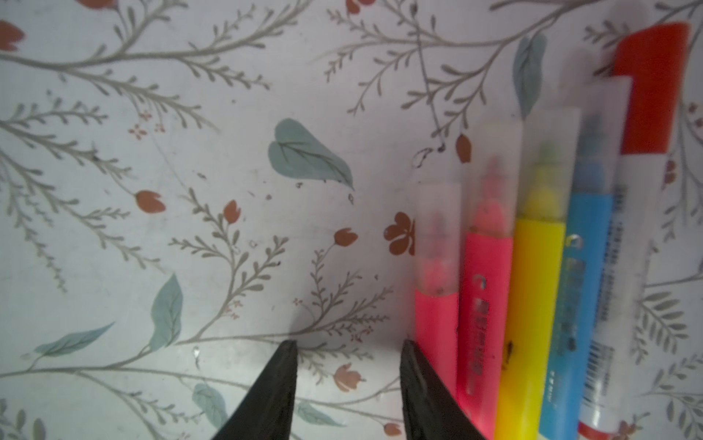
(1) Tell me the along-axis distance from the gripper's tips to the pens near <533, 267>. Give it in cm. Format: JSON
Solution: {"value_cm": 0.8}
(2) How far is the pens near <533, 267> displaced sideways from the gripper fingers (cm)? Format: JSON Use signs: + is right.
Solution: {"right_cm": 6.7}
